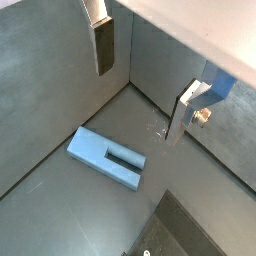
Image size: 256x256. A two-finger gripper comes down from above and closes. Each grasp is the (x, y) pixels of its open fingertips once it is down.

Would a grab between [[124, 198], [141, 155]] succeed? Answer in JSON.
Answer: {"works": false, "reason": "off_balance"}

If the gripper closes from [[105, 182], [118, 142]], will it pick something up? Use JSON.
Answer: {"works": true}

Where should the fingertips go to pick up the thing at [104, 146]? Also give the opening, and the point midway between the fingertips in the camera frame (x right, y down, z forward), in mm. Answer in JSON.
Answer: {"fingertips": [[97, 179], [114, 139]], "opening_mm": 72, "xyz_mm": [-38, 44, 317]}

